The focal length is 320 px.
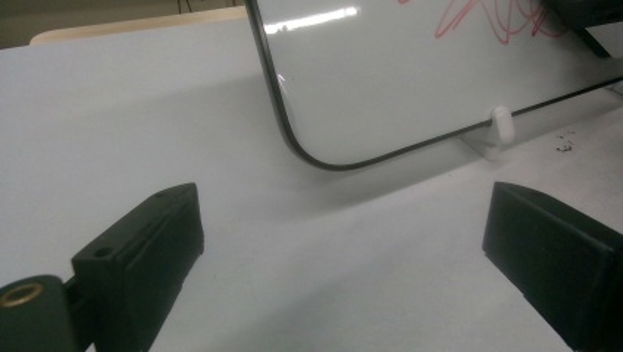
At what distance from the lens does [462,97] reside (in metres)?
0.185

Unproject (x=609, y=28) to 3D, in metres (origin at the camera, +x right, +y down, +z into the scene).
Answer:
(0.211, -0.105, 0.226)

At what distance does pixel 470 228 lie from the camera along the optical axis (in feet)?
0.570

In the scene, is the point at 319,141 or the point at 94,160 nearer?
the point at 319,141

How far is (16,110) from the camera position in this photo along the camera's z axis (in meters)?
0.233

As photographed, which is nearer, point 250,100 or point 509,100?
point 509,100

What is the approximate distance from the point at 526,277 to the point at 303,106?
11.2 centimetres

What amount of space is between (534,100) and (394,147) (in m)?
0.111

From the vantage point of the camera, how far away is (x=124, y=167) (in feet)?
0.648

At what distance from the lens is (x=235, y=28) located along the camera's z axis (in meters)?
0.335

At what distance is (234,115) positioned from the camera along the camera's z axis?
0.774 ft

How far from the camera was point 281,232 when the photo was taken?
169 millimetres

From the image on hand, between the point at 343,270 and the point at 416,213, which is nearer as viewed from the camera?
the point at 343,270

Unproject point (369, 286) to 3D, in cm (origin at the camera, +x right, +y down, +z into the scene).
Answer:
(2.7, 5.2, 15.0)

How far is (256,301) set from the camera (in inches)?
5.67

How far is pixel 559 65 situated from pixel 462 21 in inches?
3.36

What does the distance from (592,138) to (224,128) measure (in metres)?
0.265

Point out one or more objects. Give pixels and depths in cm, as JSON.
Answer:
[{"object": "scribble", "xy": [491, 15], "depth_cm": 18.9}, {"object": "small white clip", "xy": [501, 123], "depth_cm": 19.2}]
